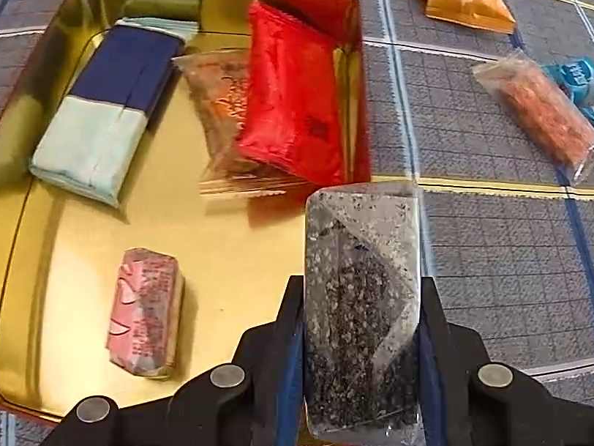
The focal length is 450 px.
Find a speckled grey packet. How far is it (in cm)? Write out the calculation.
Location: (359, 308)
Endpoints: (305, 311), (420, 311)
Span in the image = 420 - 305 = 115 px
Actual span ~ 2.6 cm
Distance = focal length * actual span / span in the image = 450 * 2.6 / 115 = 10.2 cm
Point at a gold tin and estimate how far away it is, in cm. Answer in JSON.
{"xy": [1, 235], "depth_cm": 16.6}
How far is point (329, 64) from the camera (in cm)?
25.7
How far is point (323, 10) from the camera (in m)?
0.257
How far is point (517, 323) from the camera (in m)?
0.218
